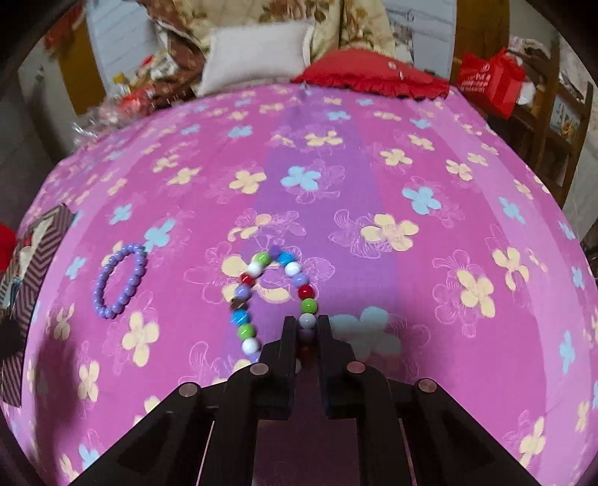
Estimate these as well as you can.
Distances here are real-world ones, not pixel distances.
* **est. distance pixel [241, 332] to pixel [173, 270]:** 0.079 m
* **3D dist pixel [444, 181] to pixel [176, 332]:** 0.275 m
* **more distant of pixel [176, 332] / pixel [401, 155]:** Pixel [401, 155]
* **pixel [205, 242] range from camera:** 0.171 m
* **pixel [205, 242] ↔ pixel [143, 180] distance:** 0.186 m
